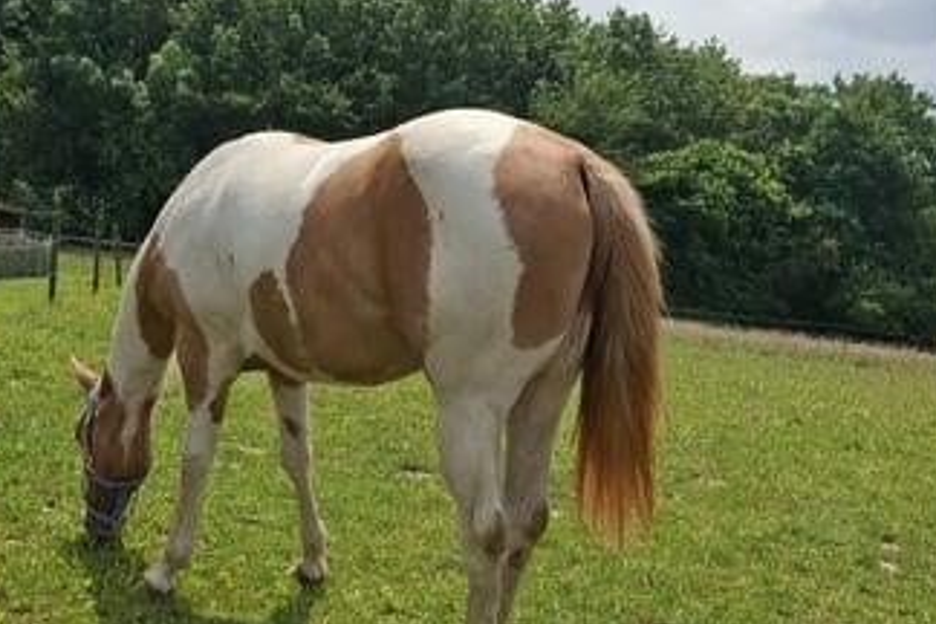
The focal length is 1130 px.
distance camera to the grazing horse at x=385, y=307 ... 3.32 m
